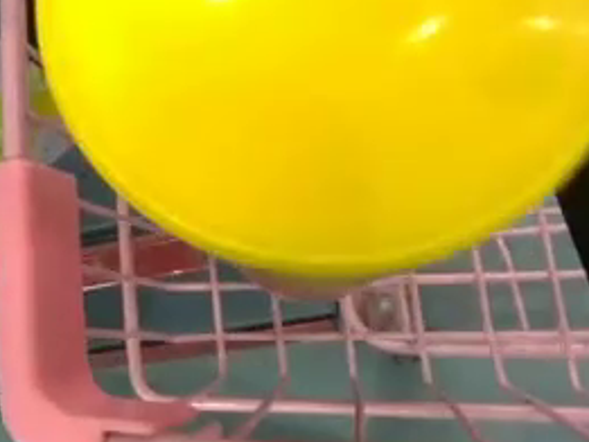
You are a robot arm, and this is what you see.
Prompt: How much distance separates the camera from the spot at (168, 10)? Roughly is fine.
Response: 8 cm

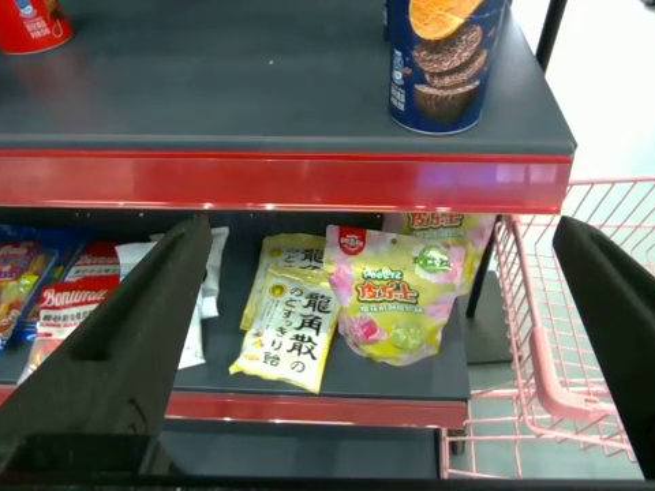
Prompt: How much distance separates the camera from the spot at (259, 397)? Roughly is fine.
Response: 62 cm

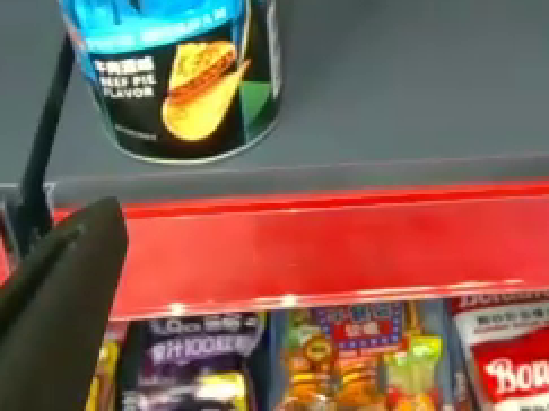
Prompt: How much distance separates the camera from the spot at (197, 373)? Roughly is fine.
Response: 63 cm

